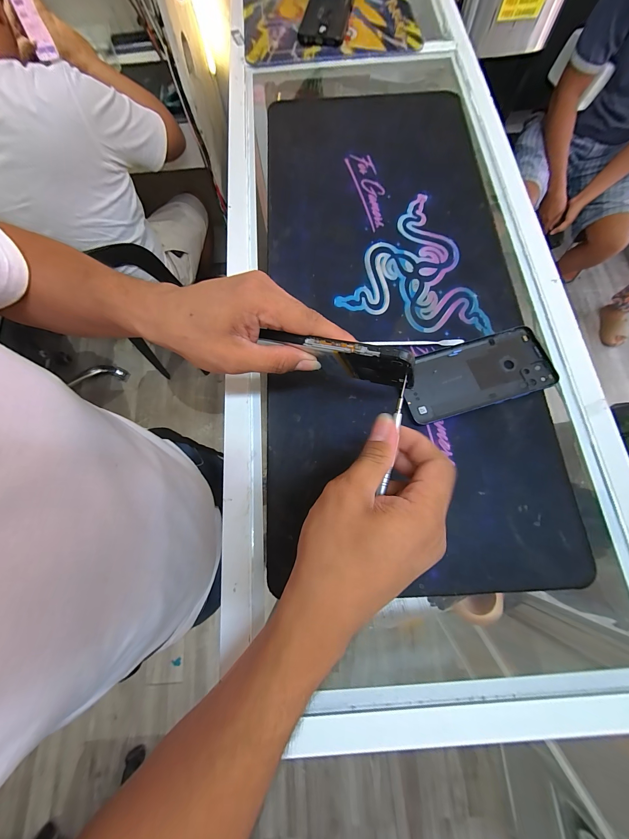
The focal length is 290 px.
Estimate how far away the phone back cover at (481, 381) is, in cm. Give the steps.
Endpoints: (405, 398), (547, 356)
Physical size ≈ 16.1 cm
Size in the image = √((547 − 405)² + (398 − 356)²) = 148 px
Distance from the camera = focal length × physical size ÷ size in the image = 290 × 16.1 ÷ 148 = 31.5 cm
